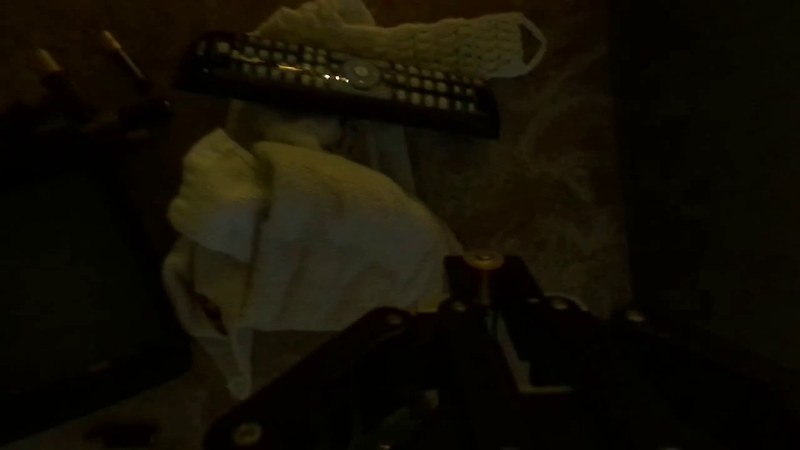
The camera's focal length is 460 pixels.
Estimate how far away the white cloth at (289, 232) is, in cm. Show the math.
True span ≈ 16.9 cm
Endpoints: (169, 295), (391, 181)
Apparent span = √((391 - 169)² + (295 - 181)²) = 250 px
Depth = focal length · true span / apparent span = 460 · 16.9 / 250 = 31.1 cm
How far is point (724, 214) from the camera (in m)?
0.299
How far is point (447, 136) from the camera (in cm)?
35.0
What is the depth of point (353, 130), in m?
0.318
